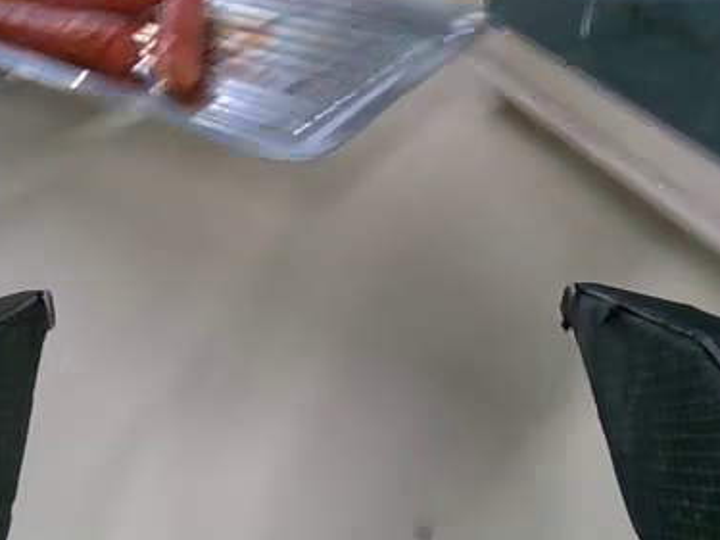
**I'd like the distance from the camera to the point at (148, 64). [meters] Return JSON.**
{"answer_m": 0.271}

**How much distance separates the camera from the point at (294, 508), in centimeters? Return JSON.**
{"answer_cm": 20.3}

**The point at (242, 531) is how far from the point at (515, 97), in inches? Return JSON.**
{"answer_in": 9.1}

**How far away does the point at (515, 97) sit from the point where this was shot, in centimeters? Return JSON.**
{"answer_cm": 34.7}

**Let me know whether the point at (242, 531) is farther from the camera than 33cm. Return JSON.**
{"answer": false}

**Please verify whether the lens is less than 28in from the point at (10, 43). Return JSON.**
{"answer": true}

